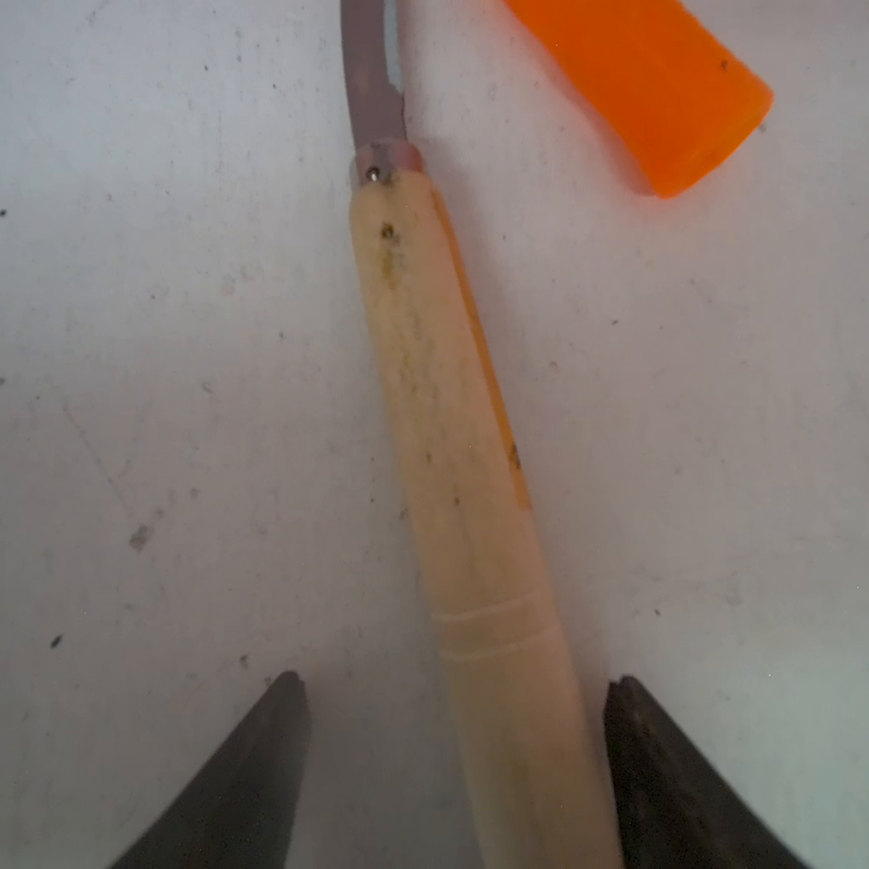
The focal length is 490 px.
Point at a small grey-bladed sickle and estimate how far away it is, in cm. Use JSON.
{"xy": [373, 67], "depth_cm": 11.6}
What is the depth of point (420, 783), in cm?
9.7
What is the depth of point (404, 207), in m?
0.093
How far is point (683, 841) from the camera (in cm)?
6.8
